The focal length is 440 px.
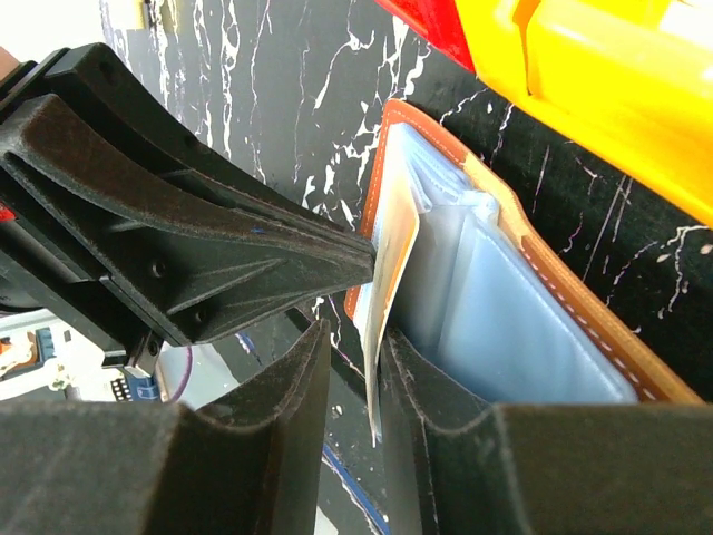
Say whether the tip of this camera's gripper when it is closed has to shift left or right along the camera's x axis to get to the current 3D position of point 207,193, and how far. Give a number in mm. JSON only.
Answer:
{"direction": "left", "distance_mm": 52}

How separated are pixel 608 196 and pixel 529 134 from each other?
0.094 ft

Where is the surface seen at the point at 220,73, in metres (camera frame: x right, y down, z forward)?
(-0.090, -0.131, 0.285)

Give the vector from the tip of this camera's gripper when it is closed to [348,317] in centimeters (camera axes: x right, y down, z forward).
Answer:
(-0.3, 0.3, 7.2)

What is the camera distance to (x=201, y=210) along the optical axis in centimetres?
14.0

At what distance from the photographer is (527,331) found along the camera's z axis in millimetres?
96

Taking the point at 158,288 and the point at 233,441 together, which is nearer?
the point at 233,441

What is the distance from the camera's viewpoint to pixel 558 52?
0.069 m

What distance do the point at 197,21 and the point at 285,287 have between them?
234mm

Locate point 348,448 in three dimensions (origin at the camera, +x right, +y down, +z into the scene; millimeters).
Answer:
(-5, 105, 259)

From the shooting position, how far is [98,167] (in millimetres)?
120

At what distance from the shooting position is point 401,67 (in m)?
0.159

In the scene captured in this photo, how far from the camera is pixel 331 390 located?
0.859 feet

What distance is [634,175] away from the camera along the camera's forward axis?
7.5 centimetres

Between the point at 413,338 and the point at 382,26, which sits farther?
the point at 382,26

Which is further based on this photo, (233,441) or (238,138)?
(238,138)

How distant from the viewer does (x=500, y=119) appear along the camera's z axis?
131mm

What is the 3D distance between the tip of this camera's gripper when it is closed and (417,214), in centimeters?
5.2

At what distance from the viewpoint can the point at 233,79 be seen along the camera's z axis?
0.272m

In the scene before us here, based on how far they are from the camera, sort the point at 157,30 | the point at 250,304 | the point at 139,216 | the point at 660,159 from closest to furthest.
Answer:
the point at 660,159 < the point at 139,216 < the point at 250,304 < the point at 157,30

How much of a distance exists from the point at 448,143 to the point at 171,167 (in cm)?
9.4

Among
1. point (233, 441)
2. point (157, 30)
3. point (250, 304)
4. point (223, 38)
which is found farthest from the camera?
point (157, 30)

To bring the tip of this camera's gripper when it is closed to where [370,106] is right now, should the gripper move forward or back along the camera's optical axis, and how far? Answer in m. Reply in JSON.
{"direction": "forward", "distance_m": 0.028}

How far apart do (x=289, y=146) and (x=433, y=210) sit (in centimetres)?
14.2

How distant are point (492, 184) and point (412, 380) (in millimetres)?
56

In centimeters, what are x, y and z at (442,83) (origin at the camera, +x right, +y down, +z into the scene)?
(2.9, -6.3, 14.6)

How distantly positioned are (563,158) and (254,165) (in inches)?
7.83
